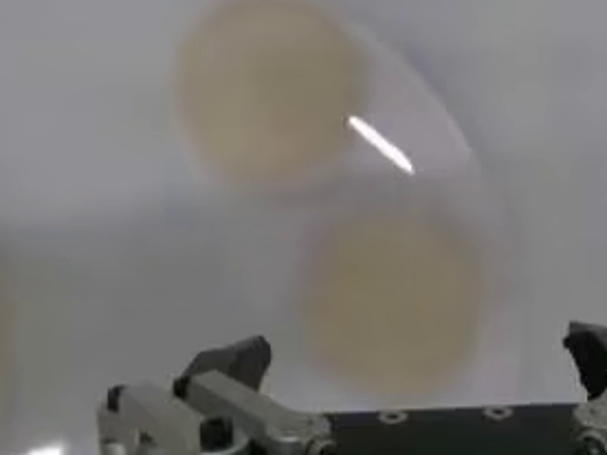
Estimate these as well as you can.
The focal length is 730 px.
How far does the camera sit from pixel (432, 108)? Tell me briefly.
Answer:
34.9cm from the camera.
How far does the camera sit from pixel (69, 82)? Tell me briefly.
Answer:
31.2cm from the camera.
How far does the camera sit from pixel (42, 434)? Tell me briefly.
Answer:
30.1cm from the camera.
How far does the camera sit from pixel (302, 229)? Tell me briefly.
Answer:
33.2cm from the camera.
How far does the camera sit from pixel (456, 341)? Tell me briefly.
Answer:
34.4cm from the camera.
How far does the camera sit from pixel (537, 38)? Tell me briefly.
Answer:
37.5cm from the camera.
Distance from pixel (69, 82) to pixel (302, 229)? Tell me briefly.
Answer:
The distance is about 11.6cm.
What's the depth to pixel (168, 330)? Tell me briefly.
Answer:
About 31.5cm from the camera.
